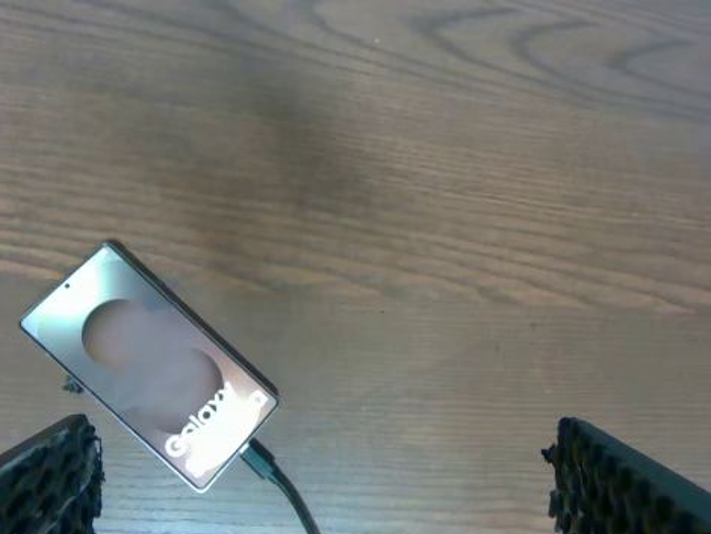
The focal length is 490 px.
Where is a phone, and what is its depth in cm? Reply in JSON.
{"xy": [112, 324], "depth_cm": 32.9}
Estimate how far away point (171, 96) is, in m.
0.38
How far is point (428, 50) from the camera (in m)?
0.44
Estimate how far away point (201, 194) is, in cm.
37.2
